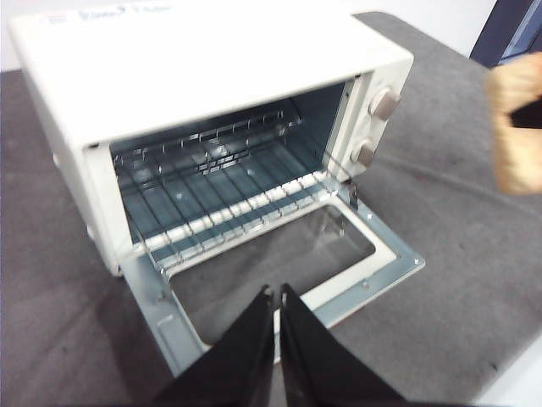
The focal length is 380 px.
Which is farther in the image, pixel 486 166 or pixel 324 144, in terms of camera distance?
pixel 486 166

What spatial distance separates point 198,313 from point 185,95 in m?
0.22

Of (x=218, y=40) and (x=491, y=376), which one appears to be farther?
(x=491, y=376)

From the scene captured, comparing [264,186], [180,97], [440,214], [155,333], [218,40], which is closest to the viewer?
[180,97]

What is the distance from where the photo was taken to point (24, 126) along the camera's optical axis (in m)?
0.55

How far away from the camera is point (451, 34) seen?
55.39 inches

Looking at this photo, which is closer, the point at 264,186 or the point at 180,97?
the point at 180,97

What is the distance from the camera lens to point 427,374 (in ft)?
1.30

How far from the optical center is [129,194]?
0.47 metres

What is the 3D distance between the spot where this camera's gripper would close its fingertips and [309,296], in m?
0.28

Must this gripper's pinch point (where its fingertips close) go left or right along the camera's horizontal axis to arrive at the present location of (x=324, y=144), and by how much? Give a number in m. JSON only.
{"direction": "right", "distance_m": 0.056}

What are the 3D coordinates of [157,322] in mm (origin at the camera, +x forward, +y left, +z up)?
(347, 108, -107)

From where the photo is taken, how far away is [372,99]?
43.6 cm

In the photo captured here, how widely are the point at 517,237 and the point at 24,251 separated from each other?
629mm

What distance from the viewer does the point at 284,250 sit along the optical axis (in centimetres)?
47.3

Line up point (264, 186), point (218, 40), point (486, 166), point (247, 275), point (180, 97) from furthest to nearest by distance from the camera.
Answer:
point (486, 166)
point (264, 186)
point (247, 275)
point (218, 40)
point (180, 97)

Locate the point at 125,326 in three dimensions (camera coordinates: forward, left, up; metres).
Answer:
(0.382, 0.150, -0.121)

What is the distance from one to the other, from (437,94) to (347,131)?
438 mm

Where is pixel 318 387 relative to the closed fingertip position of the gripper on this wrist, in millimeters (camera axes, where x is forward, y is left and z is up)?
(-54, -6, -3)

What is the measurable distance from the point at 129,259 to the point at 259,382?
1.093 ft

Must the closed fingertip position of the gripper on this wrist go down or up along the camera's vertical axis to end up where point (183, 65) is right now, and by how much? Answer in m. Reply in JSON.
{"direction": "up", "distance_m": 0.150}

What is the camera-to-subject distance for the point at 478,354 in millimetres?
419

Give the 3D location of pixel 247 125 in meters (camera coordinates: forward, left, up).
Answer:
(0.590, 0.046, 0.120)

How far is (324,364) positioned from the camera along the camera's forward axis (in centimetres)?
7.6

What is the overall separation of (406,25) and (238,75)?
86.1cm

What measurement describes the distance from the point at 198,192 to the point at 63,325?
0.21m

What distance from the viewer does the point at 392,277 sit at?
42.0 centimetres
